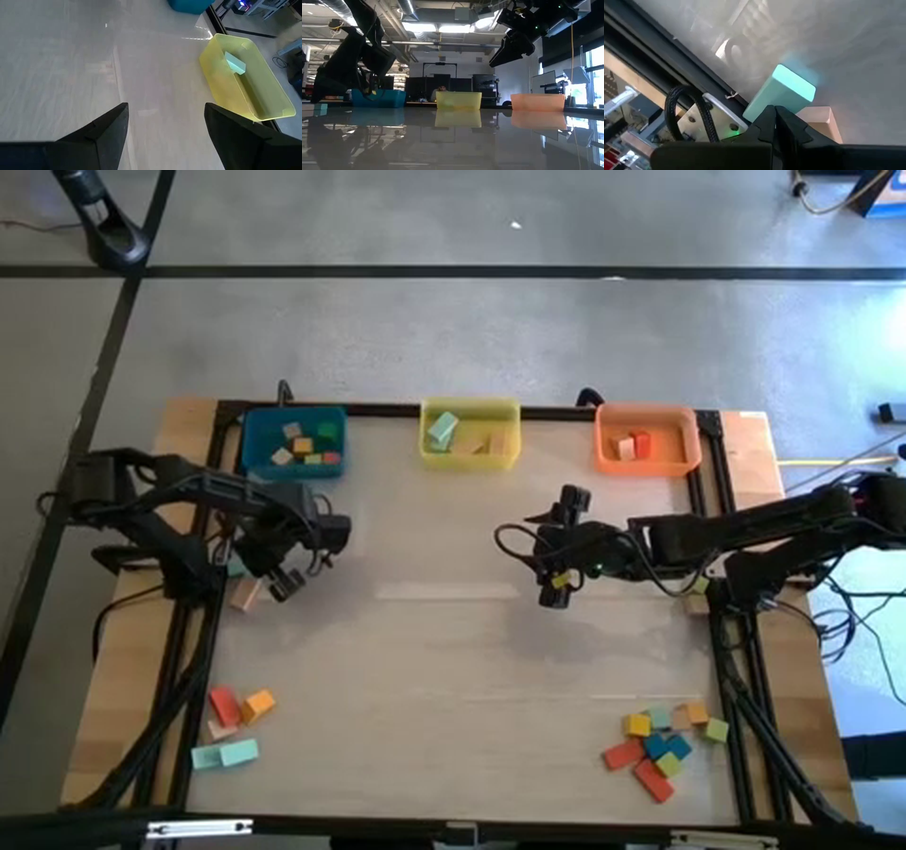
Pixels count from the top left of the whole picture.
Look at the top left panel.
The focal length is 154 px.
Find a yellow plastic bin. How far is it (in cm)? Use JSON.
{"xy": [245, 80], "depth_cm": 37.2}
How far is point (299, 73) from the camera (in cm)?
228.1
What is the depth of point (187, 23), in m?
0.42
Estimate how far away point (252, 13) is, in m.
2.97
